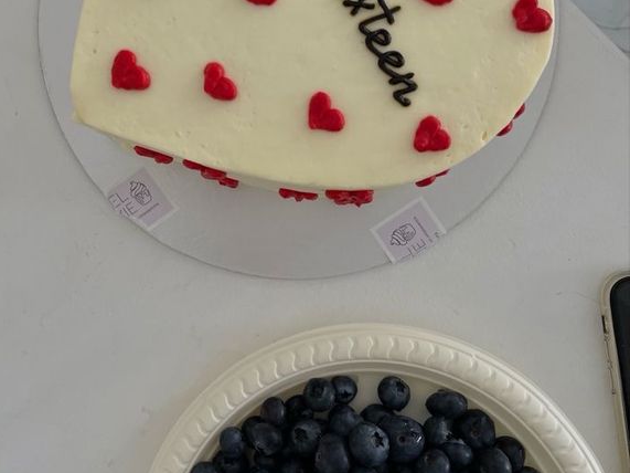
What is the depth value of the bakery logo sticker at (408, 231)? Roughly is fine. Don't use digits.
Seventy-two centimetres.

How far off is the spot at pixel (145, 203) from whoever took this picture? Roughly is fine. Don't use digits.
Seventy-two centimetres.

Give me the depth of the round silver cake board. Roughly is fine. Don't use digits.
Seventy-two centimetres.

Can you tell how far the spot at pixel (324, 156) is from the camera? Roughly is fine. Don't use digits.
Sixty-five centimetres.

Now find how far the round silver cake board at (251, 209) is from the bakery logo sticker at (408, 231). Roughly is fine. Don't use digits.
Eight centimetres.

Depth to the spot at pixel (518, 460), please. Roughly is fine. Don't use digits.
Sixty-eight centimetres.

